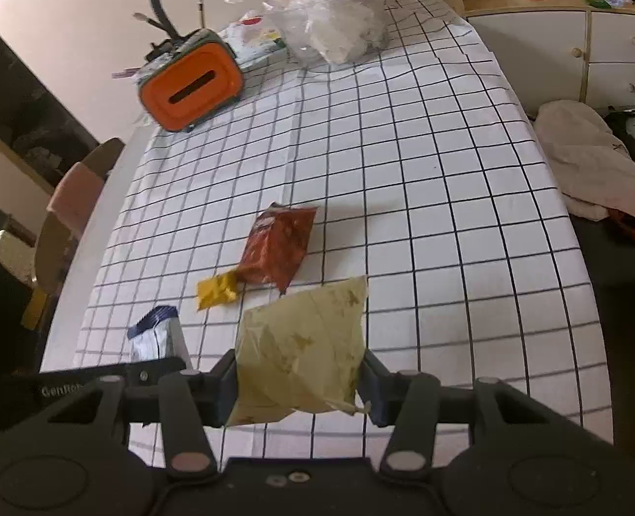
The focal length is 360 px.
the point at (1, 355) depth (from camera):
123.0 cm
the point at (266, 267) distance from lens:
36.6 cm
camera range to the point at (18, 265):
147.3 cm
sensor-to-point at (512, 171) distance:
36.0 cm
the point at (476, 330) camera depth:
29.4 cm
